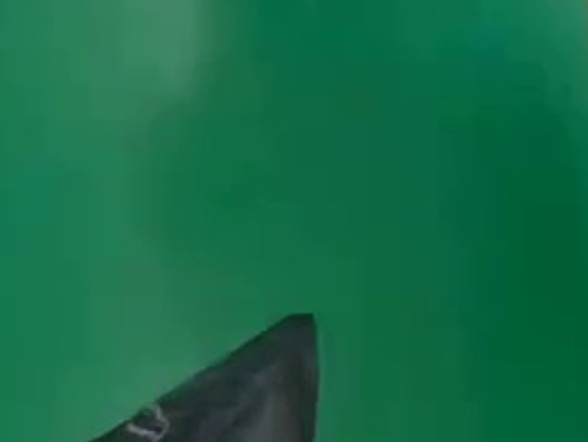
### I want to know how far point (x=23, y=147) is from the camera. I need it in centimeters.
43.6

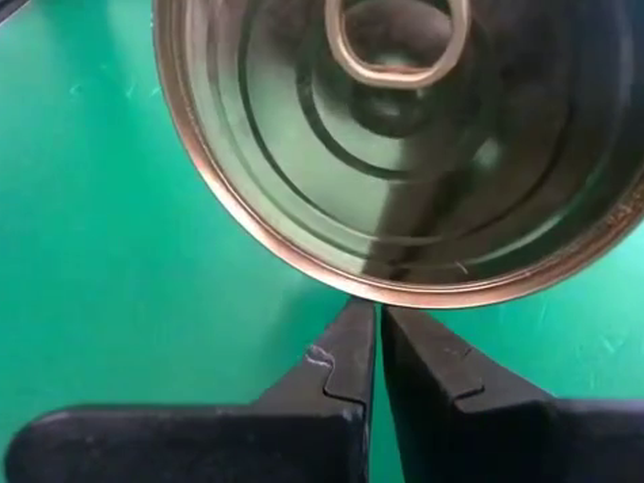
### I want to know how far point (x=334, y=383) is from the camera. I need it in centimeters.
6.3

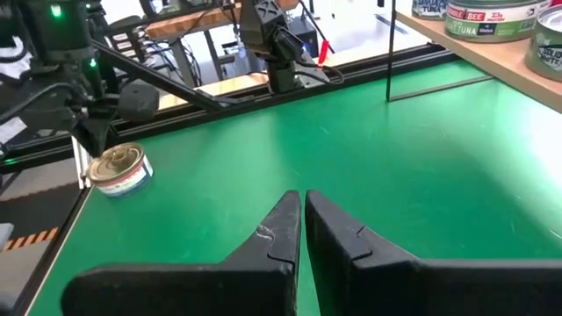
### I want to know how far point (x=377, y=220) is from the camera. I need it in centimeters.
31.6

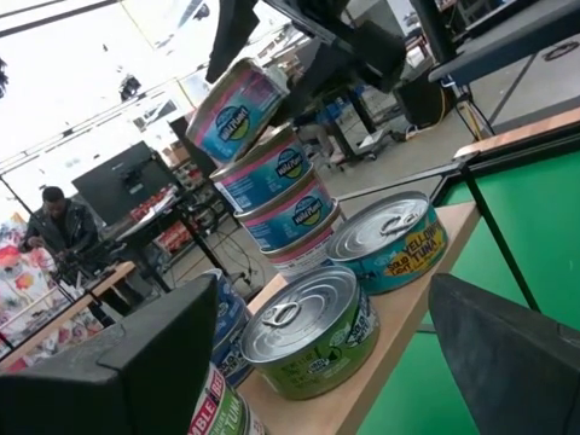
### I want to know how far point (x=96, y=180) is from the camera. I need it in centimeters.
297.6

